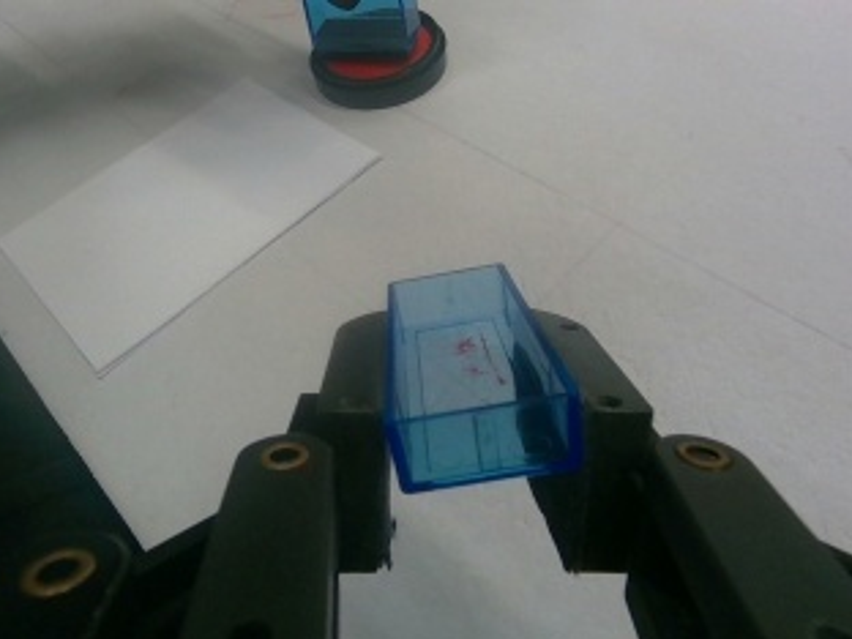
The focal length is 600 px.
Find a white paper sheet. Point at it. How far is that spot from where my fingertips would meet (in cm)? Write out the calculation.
Where the fingertips would meet: pixel (450, 361), depth ≈ 11.2 cm
White paper sheet: pixel (129, 249), depth ≈ 25.7 cm
Ahead = object depth - fingertip depth = 25.7 - 11.2 = 14.5 cm
Right of the fingertips ≈ -12.8 cm
Down from the fingertips ≈ -4.0 cm
Distance = √(ahead² + right² + down²) = √(14.5² + (-12.8)² + (-4.0)²) = 19.8 cm
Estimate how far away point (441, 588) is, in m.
0.167
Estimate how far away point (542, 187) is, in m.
0.246
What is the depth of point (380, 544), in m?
0.079
